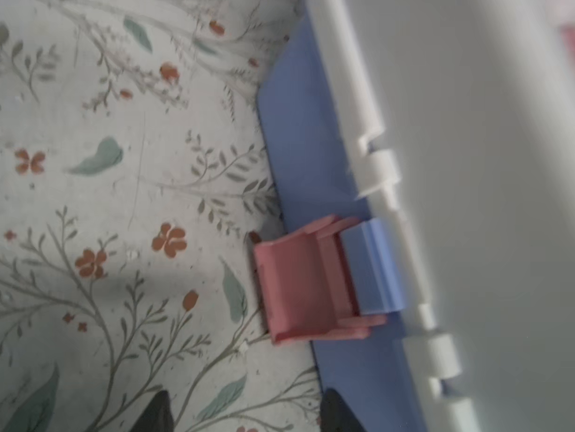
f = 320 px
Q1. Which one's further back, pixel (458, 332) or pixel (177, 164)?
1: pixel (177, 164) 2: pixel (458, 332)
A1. 1

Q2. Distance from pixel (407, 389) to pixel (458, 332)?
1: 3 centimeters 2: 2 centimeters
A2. 1

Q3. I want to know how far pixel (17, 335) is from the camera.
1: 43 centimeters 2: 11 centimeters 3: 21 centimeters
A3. 2

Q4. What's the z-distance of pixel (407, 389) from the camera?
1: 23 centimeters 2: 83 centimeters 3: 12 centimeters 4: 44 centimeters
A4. 3

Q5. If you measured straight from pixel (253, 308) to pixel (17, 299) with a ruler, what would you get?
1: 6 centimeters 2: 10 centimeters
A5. 2

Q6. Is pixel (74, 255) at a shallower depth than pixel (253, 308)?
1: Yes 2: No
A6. 1

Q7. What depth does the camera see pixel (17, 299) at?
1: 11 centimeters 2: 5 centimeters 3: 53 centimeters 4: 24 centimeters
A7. 1

